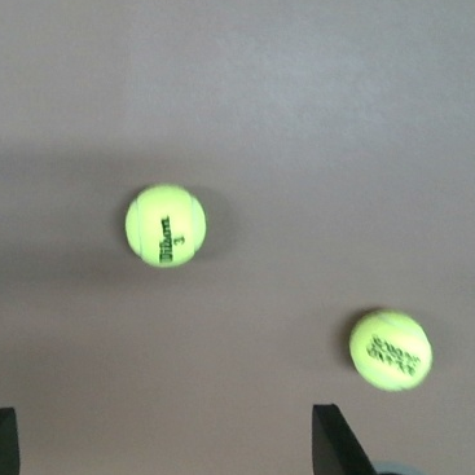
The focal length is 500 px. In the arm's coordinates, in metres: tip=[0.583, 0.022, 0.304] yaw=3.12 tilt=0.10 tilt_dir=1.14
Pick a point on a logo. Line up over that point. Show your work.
Logo: pixel (167, 225)
Where the gripper would land: (194, 243)
Offset right in the picture: about -0.021 m
Offset up in the picture: about 0.016 m
Picture right, in the arm's axes = (cos(yaw), sin(yaw)) = (cos(3.12), sin(3.12)) = (-1.000, 0.022)
Picture up, in the arm's axes = (-sin(yaw), cos(yaw)) = (-0.022, -1.000)
Move = offset right * picture right + offset up * picture up = -0.021 * (-1.000, 0.022) + 0.016 * (-0.022, -1.000) = (0.021, -0.016) m
New position = tip + move = (0.583, 0.022) + (0.021, -0.016) = (0.604, 0.006) m
Distance to move = sqrt(0.021^2 + (-0.016)^2) = 0.026 m
Lined up to begin with (within 0.02 m)? 0.026 >= 0.02, so no
